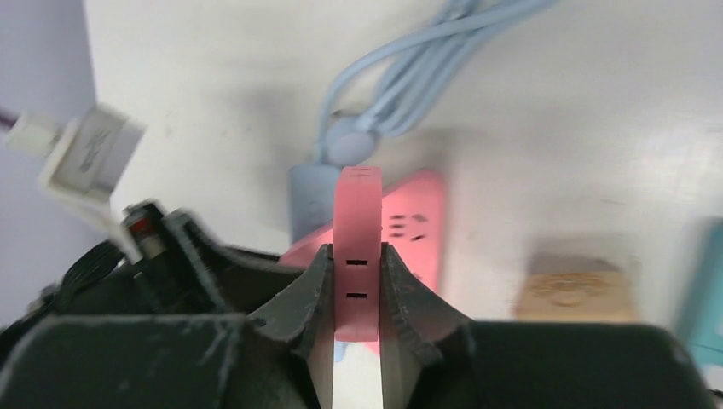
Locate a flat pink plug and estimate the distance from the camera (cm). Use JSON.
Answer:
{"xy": [358, 213], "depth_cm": 13.3}

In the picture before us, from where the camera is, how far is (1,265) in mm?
484

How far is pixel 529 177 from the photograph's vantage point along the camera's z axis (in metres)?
0.230

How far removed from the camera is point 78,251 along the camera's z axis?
55.1 centimetres

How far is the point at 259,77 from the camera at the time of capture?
1.082ft

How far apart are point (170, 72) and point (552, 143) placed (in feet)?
1.252

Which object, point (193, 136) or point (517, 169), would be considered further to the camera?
point (193, 136)

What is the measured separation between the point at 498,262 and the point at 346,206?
0.159 metres

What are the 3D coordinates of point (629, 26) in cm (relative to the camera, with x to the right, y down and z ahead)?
(13.9, -9.4, 19.0)

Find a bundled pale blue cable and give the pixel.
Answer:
(409,77)

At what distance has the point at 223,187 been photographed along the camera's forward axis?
38.7cm

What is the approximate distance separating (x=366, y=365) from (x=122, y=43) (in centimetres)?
45.5

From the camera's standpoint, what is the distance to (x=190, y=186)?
1.370 feet

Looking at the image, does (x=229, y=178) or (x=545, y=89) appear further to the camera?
(x=229, y=178)

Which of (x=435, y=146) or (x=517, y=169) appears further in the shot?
(x=435, y=146)

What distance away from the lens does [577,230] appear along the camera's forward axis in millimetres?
223

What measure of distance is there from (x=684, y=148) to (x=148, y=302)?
0.960ft

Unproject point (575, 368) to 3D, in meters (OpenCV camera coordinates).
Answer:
(0.018, 0.014, 0.032)

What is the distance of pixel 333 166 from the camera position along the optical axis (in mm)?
277
